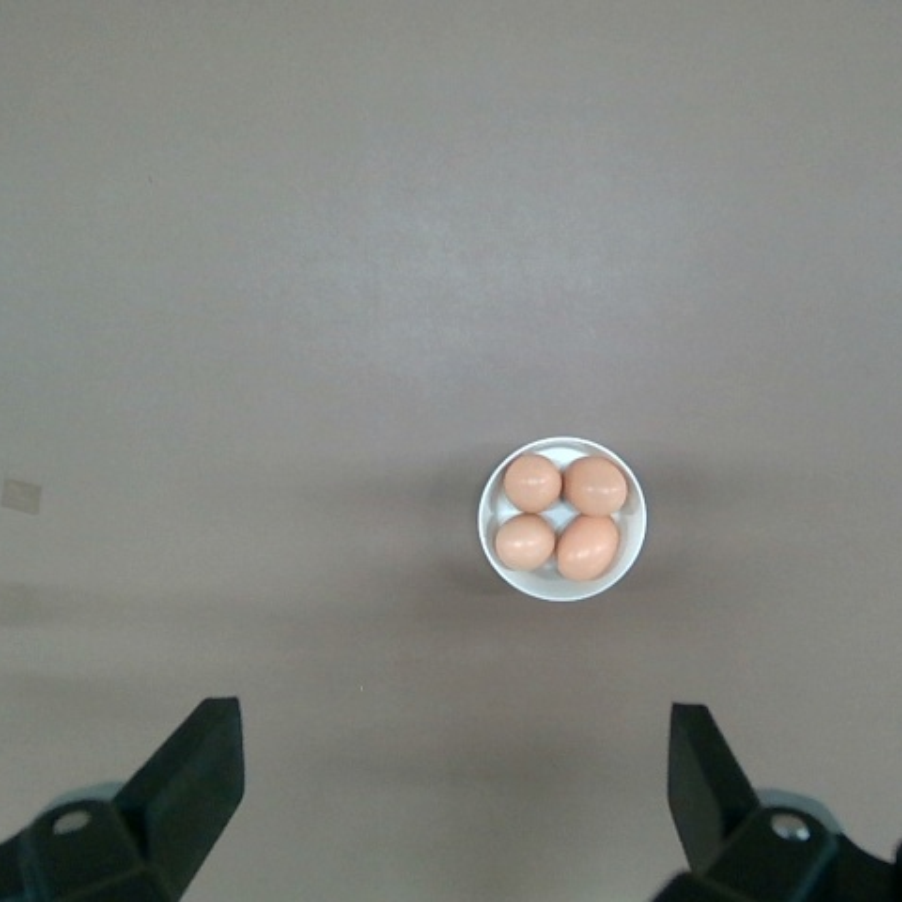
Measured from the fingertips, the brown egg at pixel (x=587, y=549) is 36.0 cm away.
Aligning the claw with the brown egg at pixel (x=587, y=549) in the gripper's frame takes 6.9 cm right and 4.9 cm down.
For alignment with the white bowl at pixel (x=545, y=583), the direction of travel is right.
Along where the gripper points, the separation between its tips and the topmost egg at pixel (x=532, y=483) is 34.8 cm.
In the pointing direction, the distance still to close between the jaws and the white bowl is 36.5 cm.
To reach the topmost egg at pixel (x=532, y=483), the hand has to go right.
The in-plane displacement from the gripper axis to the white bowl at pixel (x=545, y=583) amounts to 4.0 cm right and 7.8 cm down.
